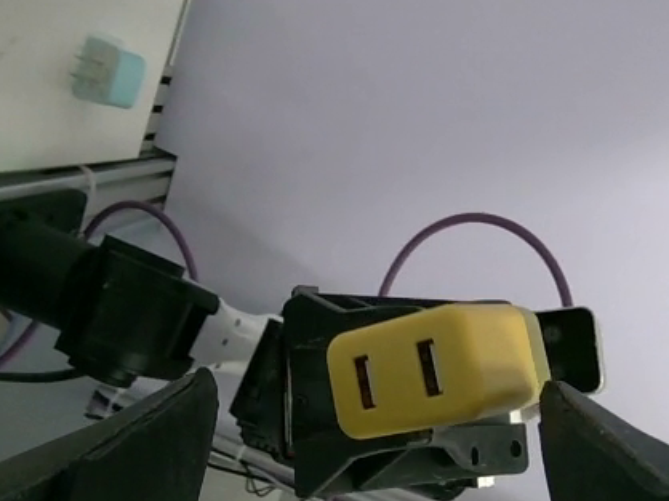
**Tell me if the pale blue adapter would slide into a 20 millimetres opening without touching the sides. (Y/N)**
N.

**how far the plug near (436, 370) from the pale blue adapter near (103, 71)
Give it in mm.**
Around 421 millimetres.

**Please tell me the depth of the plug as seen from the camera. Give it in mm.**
Around 136 millimetres.

